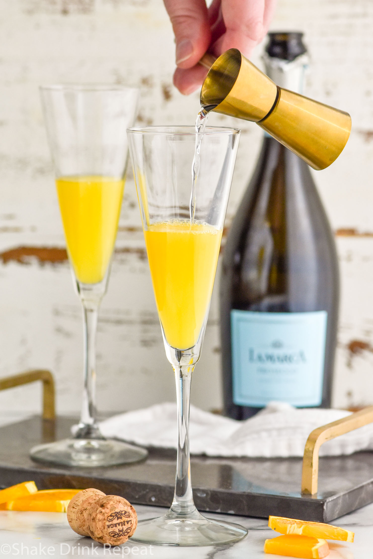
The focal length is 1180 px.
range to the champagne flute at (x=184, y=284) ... 69.0cm
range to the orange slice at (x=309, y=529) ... 67.8cm
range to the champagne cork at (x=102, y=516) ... 66.9cm
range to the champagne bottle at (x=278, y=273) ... 96.3cm
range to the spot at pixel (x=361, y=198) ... 105.2cm
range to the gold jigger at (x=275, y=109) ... 66.8cm
